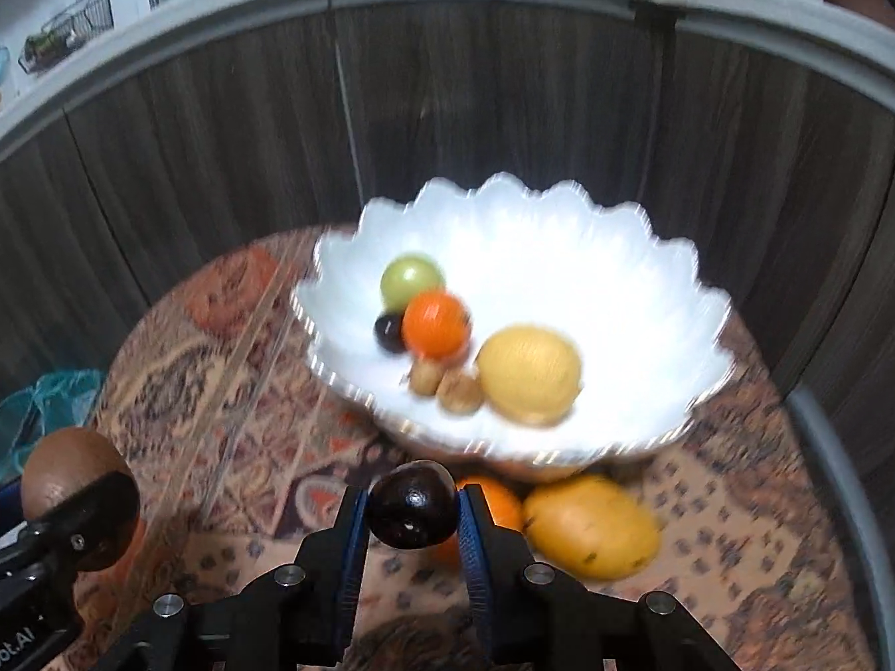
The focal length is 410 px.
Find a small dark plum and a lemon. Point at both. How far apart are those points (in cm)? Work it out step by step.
Small dark plum: at (413, 504), depth ~ 11.2 cm
Lemon: at (529, 372), depth ~ 20.7 cm
Gap in the image plane ~ 7.4 cm
Depth gap = 20.7 - 11.2 = 9.5 cm
Total distance = sqrt(gap in the image plane**2 + depth gap**2) = sqrt(7.4**2 + 9.5**2) = 12.0 cm
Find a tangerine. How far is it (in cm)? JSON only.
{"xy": [436, 323], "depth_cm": 24.6}
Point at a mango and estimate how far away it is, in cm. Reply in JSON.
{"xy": [595, 527], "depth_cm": 16.6}
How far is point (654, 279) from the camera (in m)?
0.263
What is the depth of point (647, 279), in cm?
26.9
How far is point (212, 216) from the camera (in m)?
0.502
